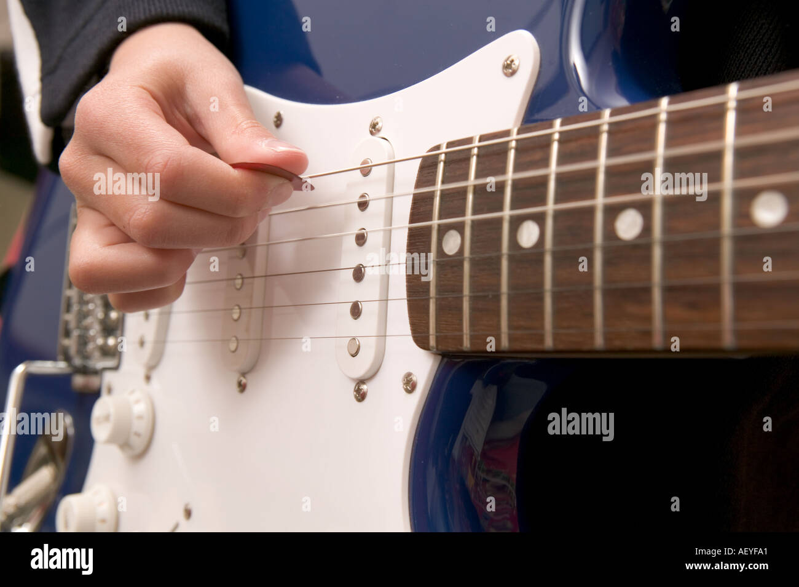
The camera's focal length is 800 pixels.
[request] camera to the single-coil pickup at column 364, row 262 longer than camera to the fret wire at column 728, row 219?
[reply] yes
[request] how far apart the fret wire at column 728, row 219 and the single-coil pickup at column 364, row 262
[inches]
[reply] 3.7 in
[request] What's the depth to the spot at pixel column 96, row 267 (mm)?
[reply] 220 mm
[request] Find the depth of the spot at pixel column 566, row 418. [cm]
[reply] 19.9 cm
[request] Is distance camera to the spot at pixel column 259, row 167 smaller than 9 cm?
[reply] no
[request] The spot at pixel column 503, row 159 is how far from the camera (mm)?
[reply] 177 mm
